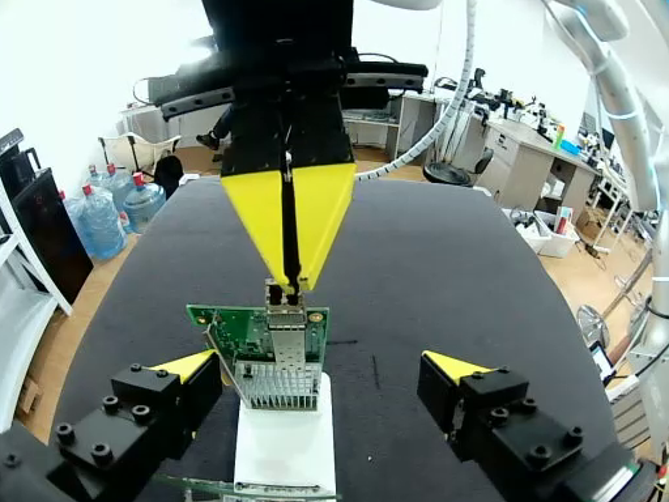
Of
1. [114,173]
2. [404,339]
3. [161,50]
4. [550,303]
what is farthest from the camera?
[161,50]

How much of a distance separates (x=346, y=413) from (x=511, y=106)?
2.195 meters

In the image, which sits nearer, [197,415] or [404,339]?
[197,415]

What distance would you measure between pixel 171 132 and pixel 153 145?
1.340 metres

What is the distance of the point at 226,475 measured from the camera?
15.4cm

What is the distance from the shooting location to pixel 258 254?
0.361m

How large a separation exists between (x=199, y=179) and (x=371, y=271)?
16.37 inches

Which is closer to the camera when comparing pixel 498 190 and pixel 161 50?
pixel 498 190

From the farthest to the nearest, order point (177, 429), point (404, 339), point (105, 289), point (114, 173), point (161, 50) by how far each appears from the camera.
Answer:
point (161, 50) > point (114, 173) > point (105, 289) > point (404, 339) > point (177, 429)

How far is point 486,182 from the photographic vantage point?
5.805 ft

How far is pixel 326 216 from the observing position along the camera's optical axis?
0.312ft

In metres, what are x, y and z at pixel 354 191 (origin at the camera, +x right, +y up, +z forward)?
(0.039, 0.112, 0.512)

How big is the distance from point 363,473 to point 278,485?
2.77 inches

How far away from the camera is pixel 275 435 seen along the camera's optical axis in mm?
179

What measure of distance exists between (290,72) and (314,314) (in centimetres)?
11.0

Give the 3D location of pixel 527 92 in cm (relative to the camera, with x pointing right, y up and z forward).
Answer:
(216.4, 174.9, 210.3)

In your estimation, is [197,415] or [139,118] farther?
[139,118]

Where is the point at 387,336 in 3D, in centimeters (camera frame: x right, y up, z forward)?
(5.7, -9.0, 27.9)

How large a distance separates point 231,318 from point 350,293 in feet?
0.705

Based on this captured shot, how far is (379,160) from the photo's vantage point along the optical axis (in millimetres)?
2657

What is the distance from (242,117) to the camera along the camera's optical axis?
0.349 ft

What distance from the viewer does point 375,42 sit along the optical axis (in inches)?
81.24

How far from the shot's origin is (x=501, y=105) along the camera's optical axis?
1557 mm
